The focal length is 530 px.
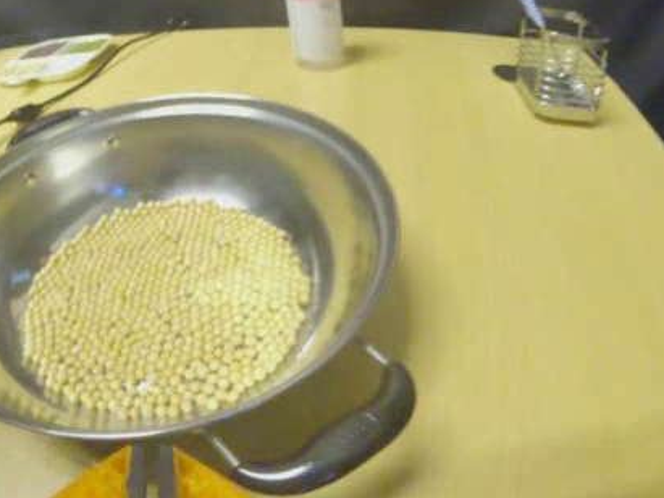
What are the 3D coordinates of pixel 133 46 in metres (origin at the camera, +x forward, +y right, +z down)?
(0.644, -0.263, -0.332)

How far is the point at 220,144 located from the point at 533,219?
0.782 ft

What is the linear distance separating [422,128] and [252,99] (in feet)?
0.622

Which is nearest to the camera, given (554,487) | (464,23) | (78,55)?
(554,487)

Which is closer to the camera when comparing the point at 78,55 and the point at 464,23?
the point at 78,55

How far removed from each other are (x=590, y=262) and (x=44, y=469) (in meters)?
0.367

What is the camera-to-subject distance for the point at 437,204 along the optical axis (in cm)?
37.9

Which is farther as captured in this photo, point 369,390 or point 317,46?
point 317,46

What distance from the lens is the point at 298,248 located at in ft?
1.044

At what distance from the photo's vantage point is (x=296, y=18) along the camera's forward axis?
519 mm

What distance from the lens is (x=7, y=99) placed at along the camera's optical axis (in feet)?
1.732

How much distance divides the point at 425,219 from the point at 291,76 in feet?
0.923

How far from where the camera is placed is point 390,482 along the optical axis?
0.223 meters

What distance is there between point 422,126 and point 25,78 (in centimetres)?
48.4

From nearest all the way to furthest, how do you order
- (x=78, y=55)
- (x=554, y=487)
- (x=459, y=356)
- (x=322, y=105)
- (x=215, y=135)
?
(x=554, y=487) < (x=459, y=356) < (x=215, y=135) < (x=322, y=105) < (x=78, y=55)

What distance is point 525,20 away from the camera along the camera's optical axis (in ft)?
1.544

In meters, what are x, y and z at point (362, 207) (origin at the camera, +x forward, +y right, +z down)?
(0.285, 0.018, -0.025)

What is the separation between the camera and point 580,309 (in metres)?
0.307

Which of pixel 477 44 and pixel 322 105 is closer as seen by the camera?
pixel 322 105

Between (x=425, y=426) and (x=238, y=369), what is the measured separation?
0.103 meters

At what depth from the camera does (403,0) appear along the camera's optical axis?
65.6cm

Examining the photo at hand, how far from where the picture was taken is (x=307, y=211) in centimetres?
32.4

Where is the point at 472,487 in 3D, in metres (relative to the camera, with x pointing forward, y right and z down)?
(0.222, 0.078, 0.126)
